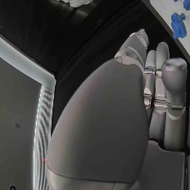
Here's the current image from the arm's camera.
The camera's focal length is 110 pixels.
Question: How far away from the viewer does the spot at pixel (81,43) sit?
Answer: 107.4 cm

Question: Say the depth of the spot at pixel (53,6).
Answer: 81.2 cm

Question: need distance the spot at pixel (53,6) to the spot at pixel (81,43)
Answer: 39.6 cm

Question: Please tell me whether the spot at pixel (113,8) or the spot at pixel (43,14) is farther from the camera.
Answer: the spot at pixel (43,14)

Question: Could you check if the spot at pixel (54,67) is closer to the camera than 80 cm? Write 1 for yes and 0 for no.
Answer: 0

